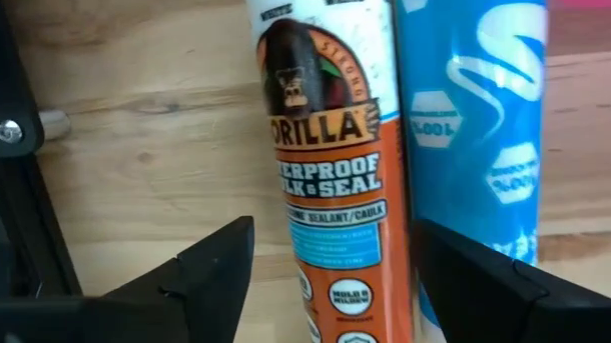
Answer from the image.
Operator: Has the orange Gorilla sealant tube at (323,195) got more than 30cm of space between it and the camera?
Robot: no
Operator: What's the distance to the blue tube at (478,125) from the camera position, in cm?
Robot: 11.4cm
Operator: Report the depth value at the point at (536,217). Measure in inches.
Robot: 5.2in
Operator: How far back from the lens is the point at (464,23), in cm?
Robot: 10.3cm
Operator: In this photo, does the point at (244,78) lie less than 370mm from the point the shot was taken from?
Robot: yes
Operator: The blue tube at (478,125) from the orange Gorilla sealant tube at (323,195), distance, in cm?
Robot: 6.0cm
